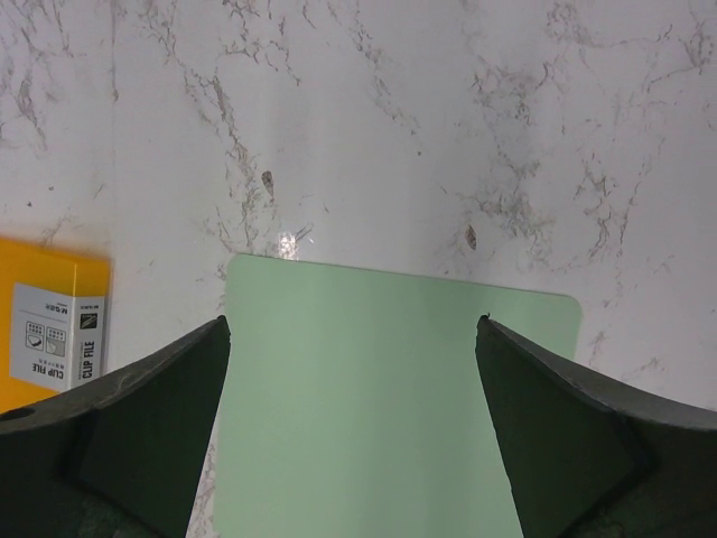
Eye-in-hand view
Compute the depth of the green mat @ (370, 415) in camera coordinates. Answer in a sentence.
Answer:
The camera is 279mm from the green mat @ (370, 415).
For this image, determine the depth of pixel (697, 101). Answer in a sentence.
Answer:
That's 221mm.
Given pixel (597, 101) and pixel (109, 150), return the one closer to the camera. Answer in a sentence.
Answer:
Pixel (597, 101) is closer to the camera.
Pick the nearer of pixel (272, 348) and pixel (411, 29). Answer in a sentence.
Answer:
Pixel (411, 29) is closer to the camera.
